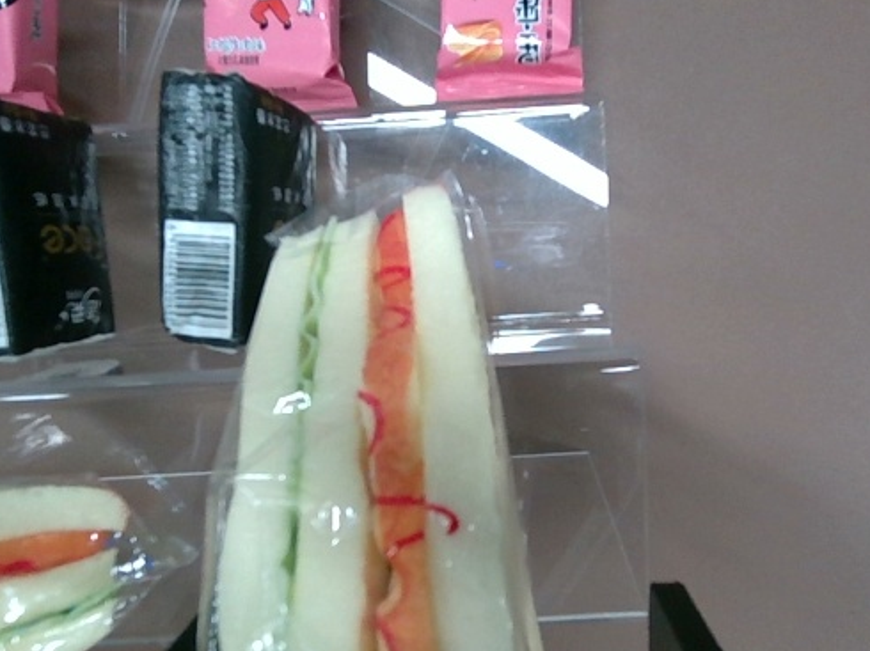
gripper move toward the sandwich at pixel x=370, y=515 ... Left: 0.014 meters, up: 0.029 meters, back: 0.028 meters
